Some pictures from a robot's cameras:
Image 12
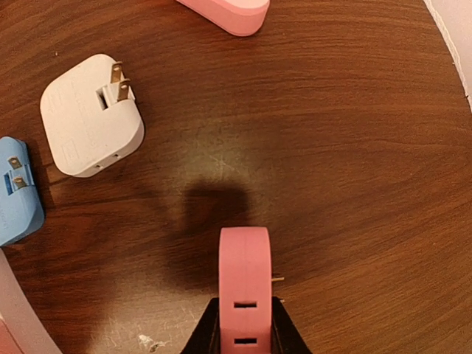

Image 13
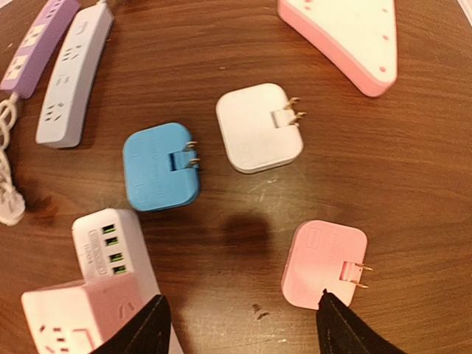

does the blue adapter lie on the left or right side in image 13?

left

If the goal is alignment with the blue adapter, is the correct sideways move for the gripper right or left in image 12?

left

